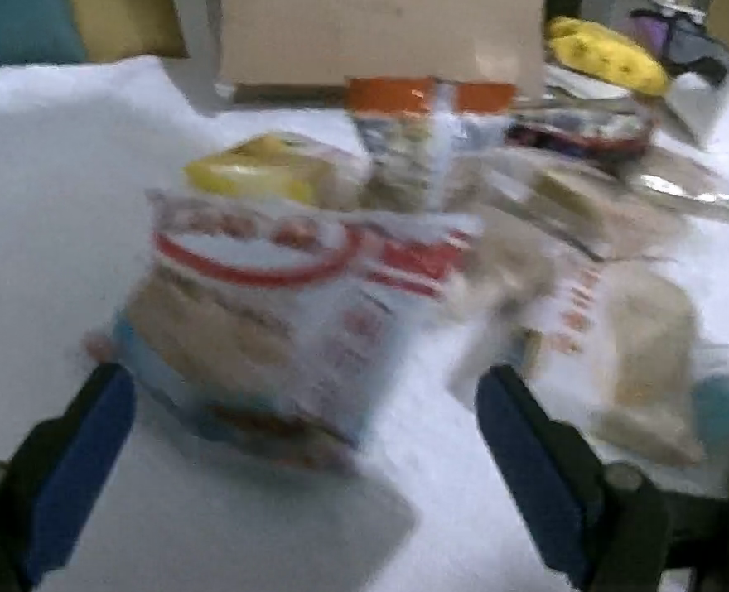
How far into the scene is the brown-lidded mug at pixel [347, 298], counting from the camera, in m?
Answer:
I don't see the brown-lidded mug anywhere in the frame.
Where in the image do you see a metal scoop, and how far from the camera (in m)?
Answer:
There isn't a metal scoop in this view.
